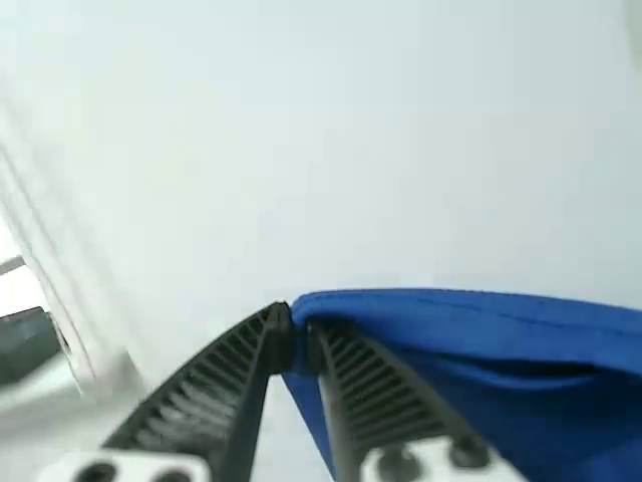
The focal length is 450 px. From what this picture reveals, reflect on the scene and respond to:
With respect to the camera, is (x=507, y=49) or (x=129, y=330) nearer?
(x=507, y=49)

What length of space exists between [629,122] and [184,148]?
364 mm

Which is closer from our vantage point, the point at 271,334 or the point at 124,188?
the point at 271,334

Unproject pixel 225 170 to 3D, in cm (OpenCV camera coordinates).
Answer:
(-8.5, -6.5, 41.0)

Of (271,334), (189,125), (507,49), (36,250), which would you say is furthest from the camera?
(36,250)

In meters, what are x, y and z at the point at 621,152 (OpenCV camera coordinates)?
(0.232, -0.069, 0.348)

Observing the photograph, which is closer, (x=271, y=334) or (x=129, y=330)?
(x=271, y=334)

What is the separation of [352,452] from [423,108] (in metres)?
0.33

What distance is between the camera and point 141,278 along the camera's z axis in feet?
1.49

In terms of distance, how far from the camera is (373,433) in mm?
82

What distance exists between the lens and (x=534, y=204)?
1.214 feet

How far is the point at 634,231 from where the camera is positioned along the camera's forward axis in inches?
14.29

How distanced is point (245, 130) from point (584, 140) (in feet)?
0.90

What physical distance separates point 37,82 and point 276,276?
292mm

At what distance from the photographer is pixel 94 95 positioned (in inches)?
16.60

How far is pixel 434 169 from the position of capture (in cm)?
37.6

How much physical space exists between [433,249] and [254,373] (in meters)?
0.32

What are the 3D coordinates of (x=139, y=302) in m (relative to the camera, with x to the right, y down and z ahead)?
(-0.183, 0.062, 0.463)

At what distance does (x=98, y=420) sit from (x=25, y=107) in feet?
1.12

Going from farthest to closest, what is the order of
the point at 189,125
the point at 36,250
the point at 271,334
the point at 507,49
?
the point at 36,250, the point at 189,125, the point at 507,49, the point at 271,334

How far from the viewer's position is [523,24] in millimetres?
337

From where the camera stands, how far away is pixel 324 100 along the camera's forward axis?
0.38 m

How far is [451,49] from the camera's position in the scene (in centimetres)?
35.0
